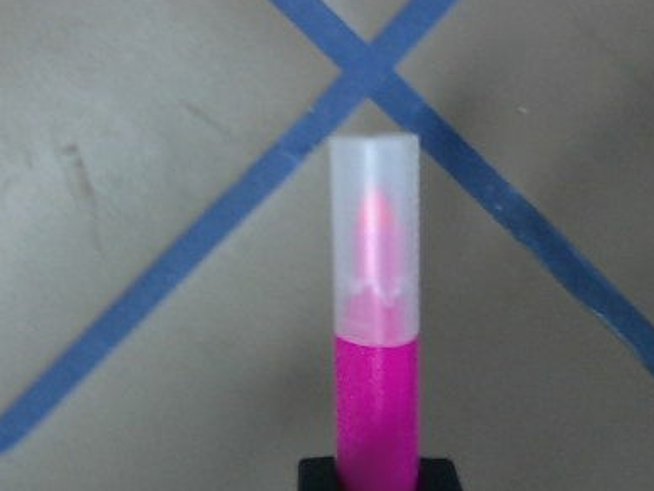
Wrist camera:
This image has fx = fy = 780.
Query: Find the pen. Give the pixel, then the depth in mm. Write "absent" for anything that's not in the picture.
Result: <375, 341>, 138 mm
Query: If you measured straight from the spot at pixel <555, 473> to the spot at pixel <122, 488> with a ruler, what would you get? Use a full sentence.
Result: The real-world distance between the spot at pixel <555, 473> and the spot at pixel <122, 488> is approximately 129 mm.
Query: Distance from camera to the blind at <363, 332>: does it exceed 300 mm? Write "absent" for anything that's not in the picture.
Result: absent
